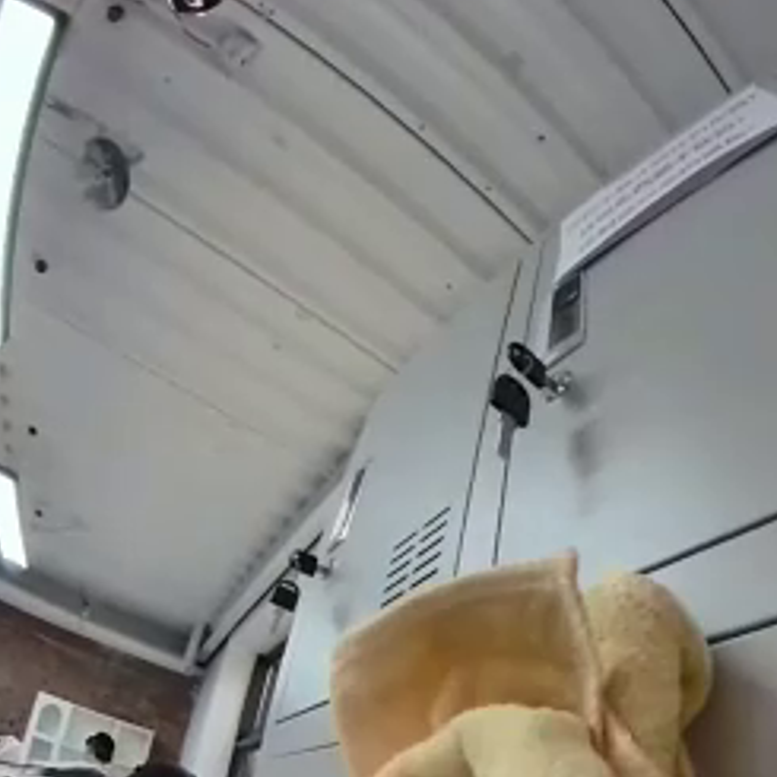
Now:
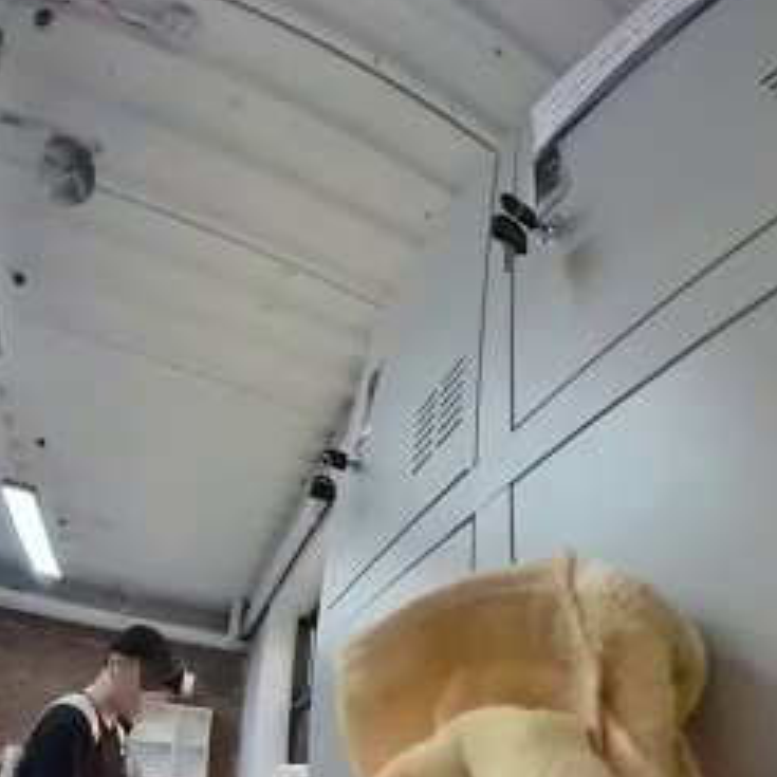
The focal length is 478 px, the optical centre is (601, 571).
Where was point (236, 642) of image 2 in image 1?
[191, 667]
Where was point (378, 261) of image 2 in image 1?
[393, 322]
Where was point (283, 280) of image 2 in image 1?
[296, 324]
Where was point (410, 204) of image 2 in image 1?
[432, 272]
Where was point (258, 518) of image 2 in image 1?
[231, 550]
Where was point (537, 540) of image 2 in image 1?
out of view
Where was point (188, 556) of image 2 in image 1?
[157, 574]
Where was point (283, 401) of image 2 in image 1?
[277, 440]
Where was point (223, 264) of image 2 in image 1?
[240, 297]
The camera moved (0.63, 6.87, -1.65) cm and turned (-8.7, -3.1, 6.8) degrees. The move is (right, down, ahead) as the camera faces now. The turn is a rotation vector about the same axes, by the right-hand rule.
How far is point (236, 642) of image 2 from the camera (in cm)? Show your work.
Same point in image 1: (191, 667)
Lens distortion: too large to triangulate
Depth by eye ≈ 362.2 cm
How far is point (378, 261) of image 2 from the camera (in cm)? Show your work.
Same point in image 1: (393, 322)
Lens distortion: too large to triangulate
Depth by eye ≈ 142.1 cm
